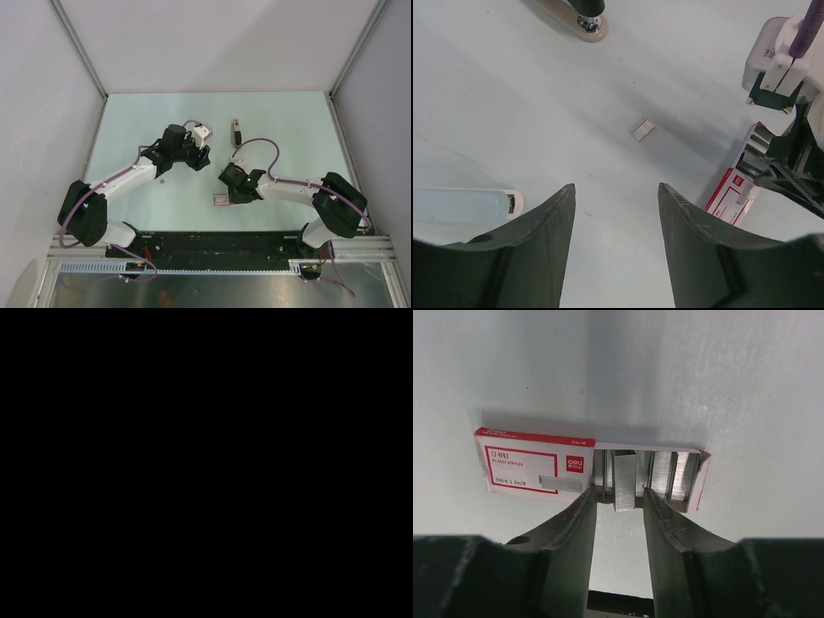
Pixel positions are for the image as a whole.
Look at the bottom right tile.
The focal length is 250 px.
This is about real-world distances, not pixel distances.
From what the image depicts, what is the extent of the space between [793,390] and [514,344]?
141 mm

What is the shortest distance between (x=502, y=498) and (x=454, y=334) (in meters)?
0.099

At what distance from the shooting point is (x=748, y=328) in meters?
0.113

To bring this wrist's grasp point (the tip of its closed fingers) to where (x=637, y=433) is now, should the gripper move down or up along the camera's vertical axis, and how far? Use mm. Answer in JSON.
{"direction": "up", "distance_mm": 35}

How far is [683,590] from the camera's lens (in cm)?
6.0

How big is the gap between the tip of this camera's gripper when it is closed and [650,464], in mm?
26

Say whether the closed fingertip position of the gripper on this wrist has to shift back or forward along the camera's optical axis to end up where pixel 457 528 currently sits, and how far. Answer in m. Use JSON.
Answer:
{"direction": "forward", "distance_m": 0.038}

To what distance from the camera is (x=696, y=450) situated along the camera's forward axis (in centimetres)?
14.1

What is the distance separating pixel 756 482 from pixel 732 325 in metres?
0.087

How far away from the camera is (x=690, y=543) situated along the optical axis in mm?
70

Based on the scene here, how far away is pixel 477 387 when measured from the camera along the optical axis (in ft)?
0.446

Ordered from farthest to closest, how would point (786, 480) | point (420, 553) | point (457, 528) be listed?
1. point (457, 528)
2. point (786, 480)
3. point (420, 553)

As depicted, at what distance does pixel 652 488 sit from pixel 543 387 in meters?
0.084

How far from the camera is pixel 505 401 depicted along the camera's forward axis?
0.138 m

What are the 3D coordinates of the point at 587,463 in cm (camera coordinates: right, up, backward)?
(-1.9, 0.1, -13.9)

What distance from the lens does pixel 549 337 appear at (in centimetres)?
12.2

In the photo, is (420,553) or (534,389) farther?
(534,389)

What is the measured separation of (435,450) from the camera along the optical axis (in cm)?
15.7

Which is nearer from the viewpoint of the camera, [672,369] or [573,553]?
[573,553]

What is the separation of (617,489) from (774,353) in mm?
105

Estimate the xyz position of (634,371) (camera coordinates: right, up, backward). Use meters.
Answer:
(0.006, 0.047, -0.126)

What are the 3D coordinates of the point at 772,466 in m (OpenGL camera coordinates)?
(0.087, -0.001, -0.143)

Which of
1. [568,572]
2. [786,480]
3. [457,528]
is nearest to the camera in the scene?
[568,572]

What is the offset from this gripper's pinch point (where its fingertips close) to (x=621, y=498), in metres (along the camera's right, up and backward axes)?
(0.001, -0.003, -0.003)

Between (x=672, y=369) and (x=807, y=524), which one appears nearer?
(x=672, y=369)

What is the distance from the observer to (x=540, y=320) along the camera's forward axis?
11.9cm

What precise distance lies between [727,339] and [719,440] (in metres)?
0.050
